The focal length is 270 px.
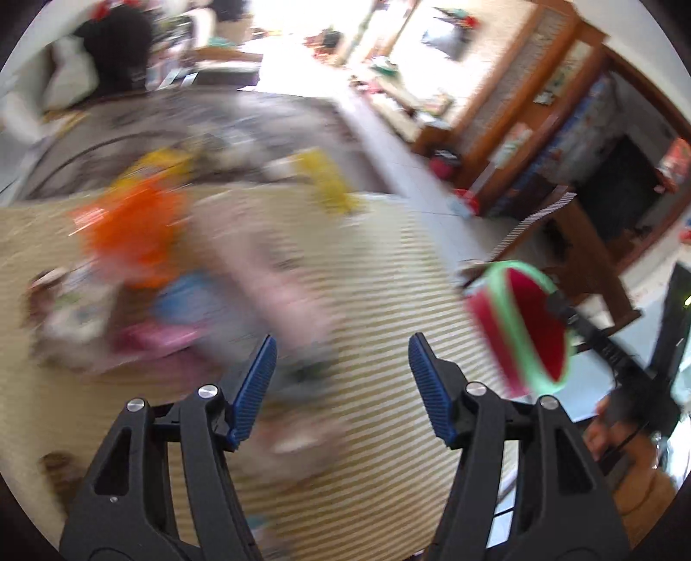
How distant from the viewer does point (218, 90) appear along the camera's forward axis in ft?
1.541

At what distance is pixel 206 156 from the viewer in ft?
1.020

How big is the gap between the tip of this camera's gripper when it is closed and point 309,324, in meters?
0.068

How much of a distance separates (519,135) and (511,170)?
1.079 ft

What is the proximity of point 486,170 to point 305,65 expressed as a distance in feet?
10.467

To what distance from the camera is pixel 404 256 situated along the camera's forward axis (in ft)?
1.190

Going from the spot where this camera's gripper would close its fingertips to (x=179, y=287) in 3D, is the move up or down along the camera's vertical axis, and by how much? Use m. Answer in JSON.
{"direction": "up", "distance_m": 0.021}

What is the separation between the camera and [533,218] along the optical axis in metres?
0.574

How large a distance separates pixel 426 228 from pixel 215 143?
1638mm

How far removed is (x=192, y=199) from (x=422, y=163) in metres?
2.492

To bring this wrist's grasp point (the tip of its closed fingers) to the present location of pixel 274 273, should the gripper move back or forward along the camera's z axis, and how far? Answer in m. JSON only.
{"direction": "forward", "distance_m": 0.074}

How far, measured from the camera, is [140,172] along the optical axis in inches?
9.03

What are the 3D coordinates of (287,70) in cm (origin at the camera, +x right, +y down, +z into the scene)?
(-76.3, -272.4, 279.5)

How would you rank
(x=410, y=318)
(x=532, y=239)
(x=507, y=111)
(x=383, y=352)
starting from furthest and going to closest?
(x=532, y=239) > (x=507, y=111) > (x=410, y=318) > (x=383, y=352)

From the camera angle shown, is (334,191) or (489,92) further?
(489,92)

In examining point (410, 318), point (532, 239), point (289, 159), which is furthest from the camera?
point (532, 239)

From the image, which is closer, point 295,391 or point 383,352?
point 295,391

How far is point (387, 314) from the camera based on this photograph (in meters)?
0.298

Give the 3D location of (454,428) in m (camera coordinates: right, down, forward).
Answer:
(0.032, 0.046, 0.063)

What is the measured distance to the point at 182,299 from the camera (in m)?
0.186

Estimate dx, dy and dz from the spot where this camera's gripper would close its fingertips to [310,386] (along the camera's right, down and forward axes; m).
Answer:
(-0.025, 0.053, 0.059)

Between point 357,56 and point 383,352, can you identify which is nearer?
point 383,352

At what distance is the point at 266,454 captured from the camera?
0.573 ft

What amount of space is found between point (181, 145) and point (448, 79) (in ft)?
9.870

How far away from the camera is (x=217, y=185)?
1.020 feet

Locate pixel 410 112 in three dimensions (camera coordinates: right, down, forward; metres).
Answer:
(0.695, -1.650, 2.356)

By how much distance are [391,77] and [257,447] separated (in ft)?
12.966
